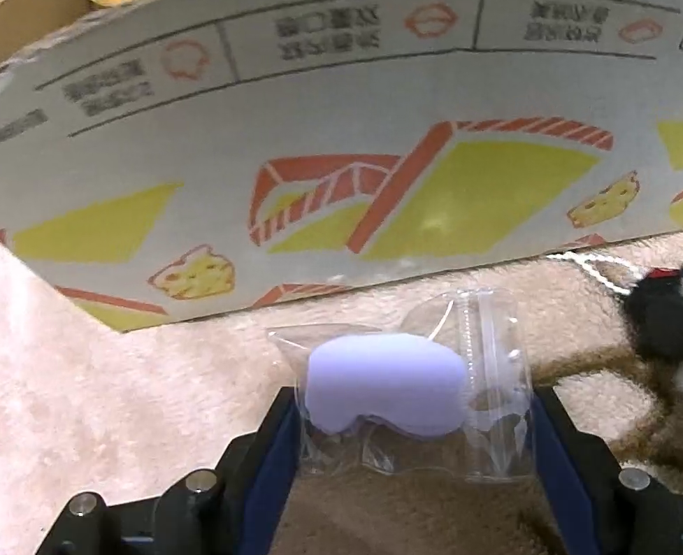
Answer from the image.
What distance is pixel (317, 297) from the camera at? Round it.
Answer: It's about 14 centimetres away.
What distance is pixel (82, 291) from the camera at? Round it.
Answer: It's about 12 centimetres away.
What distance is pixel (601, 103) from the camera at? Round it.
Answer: It's about 8 centimetres away.
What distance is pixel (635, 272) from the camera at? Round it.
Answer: It's about 13 centimetres away.
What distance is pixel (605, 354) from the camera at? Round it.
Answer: It's about 12 centimetres away.
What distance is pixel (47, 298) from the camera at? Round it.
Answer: It's about 16 centimetres away.
